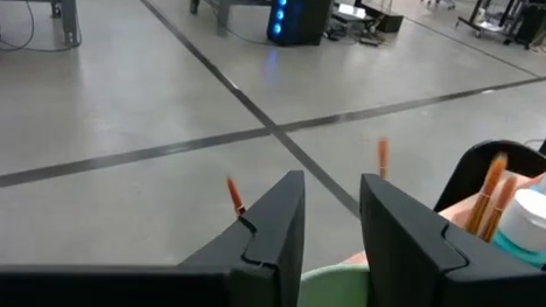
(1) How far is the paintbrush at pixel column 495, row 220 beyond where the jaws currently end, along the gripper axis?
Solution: 90 millimeters or so.
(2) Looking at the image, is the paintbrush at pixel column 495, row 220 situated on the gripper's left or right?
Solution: Confirmed: right.
